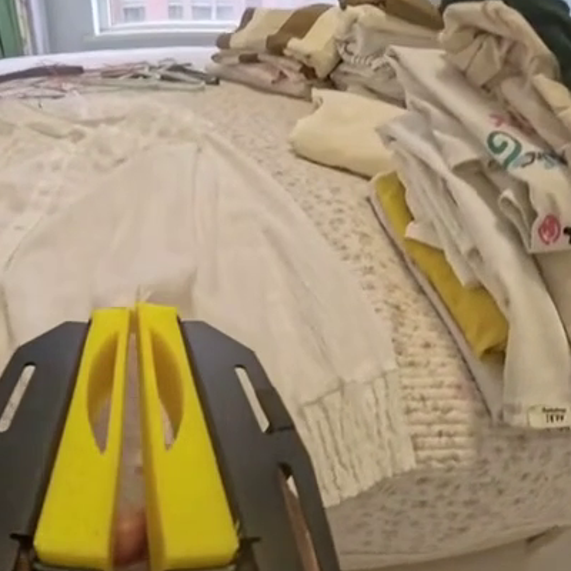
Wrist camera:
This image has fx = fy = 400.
Could you estimate how much farther the spot at pixel [400, 201] is from the camera than the spot at pixel [446, 112]? A rough figure will do. The additional distance from the camera to the spot at pixel [400, 201], beyond the spot at pixel [446, 112], is 0.10m.
Guess how far the spot at pixel [24, 470] is from the lens. A rough figure will do. Measured from the camera, the spot at pixel [24, 470] is 0.06m away.
How far from the camera would you say the spot at pixel [484, 417] is? A rough figure will do. The distance from the camera to the spot at pixel [484, 417] is 0.33m.
Estimate the camera's range to the spot at pixel [297, 349]. A rough figure will do. From the lens, the spot at pixel [297, 349] is about 0.32m away.
which is nearer, the spot at pixel [60, 267] or the spot at pixel [52, 149] Between the spot at pixel [60, 267] and the spot at pixel [52, 149], the one that comes first in depth is the spot at pixel [60, 267].
